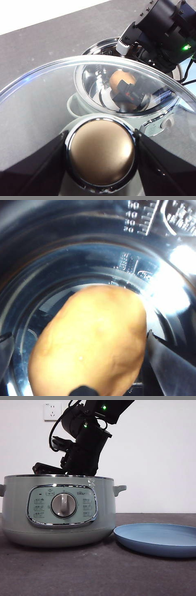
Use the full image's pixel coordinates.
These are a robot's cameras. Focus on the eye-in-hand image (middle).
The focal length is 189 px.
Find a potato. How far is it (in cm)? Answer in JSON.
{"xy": [89, 343], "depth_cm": 9.1}
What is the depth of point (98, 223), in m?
0.124
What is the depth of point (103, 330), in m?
0.095
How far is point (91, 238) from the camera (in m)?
0.136
